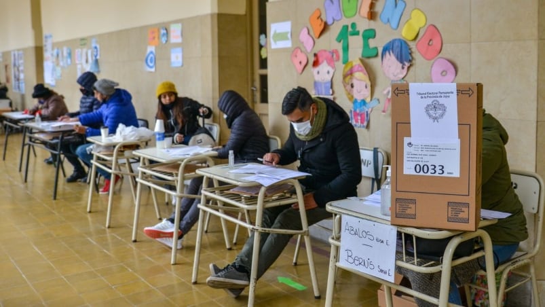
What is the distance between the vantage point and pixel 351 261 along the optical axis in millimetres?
2299

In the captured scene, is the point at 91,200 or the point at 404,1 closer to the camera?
the point at 404,1

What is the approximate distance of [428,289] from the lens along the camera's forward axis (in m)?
2.31

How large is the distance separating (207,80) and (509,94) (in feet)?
10.8

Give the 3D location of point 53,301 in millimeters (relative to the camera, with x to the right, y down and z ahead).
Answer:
(-1225, 827, 3258)

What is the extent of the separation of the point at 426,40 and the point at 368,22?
19.7 inches

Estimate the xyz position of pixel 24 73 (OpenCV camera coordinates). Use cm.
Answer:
(-533, -173, 1247)

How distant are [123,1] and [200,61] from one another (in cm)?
210

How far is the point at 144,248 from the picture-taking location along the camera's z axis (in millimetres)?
4191

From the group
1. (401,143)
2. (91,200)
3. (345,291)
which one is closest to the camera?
(401,143)

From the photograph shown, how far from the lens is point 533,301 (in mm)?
2746

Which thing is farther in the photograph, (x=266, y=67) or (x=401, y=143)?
(x=266, y=67)

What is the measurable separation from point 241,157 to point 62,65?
6978 millimetres

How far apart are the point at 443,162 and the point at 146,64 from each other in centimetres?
526

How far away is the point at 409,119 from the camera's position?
79.2 inches

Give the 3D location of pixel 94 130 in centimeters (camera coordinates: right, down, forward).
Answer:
(-181, -23, 591)

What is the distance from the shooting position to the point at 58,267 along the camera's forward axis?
12.5 feet

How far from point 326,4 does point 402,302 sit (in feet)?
6.91

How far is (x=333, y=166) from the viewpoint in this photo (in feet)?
11.0

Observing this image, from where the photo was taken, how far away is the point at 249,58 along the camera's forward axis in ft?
18.6

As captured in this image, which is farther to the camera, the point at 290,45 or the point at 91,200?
the point at 91,200

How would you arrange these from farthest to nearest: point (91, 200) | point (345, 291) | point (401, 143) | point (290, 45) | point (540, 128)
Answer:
point (91, 200)
point (290, 45)
point (345, 291)
point (540, 128)
point (401, 143)

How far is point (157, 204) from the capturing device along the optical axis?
5359 millimetres
